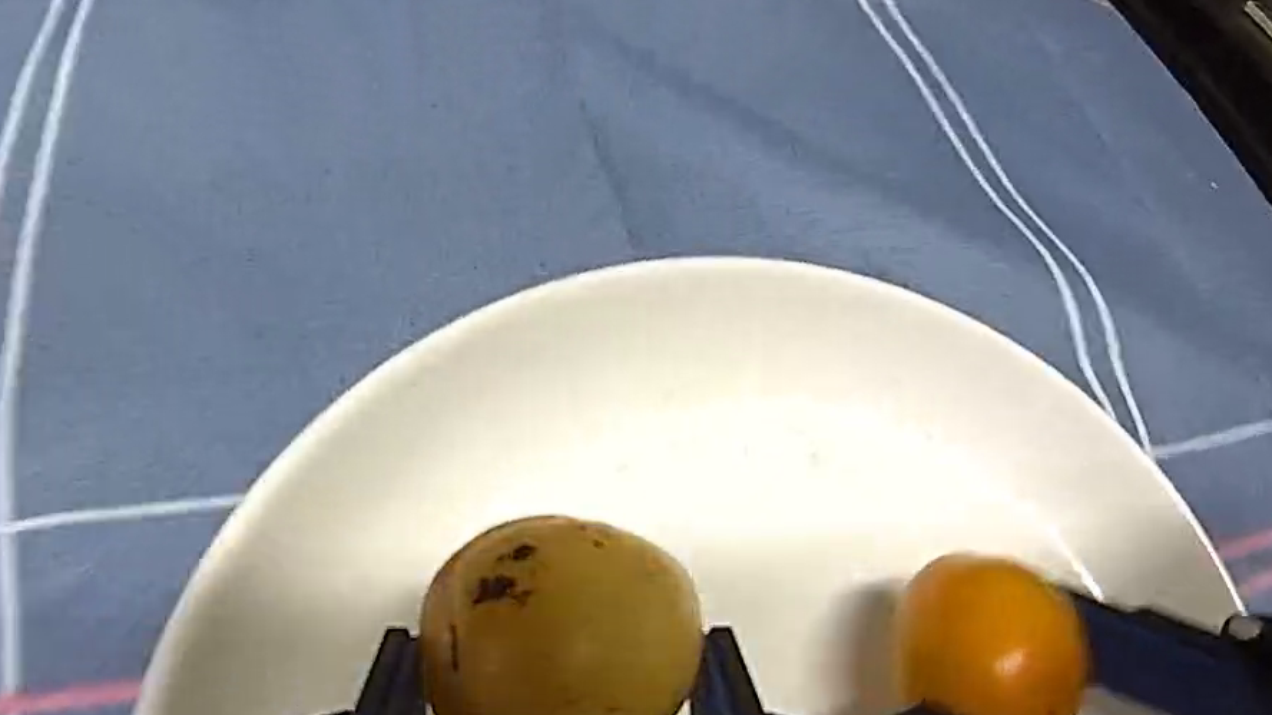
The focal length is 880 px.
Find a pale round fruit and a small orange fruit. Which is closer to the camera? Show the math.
Pale round fruit: pixel (557, 631), depth ≈ 10.6 cm
Small orange fruit: pixel (987, 638), depth ≈ 13.9 cm
Compare the depths: 10.6 < 13.9
Answer: pale round fruit
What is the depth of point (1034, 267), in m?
0.254
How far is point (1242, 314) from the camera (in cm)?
27.0
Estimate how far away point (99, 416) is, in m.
0.180
